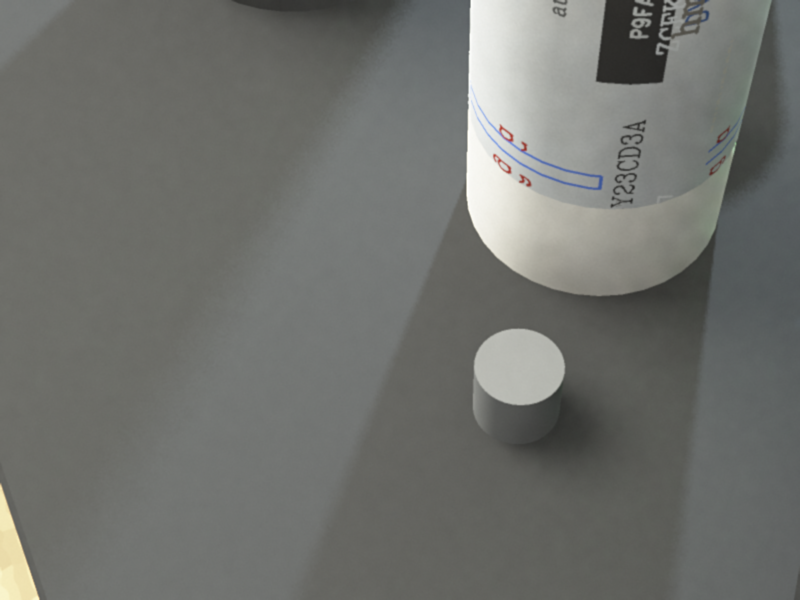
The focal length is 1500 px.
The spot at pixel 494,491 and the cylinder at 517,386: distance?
0.029 meters
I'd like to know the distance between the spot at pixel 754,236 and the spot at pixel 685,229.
0.036 meters
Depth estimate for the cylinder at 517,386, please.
0.391 meters
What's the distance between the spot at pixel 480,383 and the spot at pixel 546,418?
0.021 meters
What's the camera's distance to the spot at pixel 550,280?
0.431 meters
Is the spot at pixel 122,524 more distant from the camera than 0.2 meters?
Yes
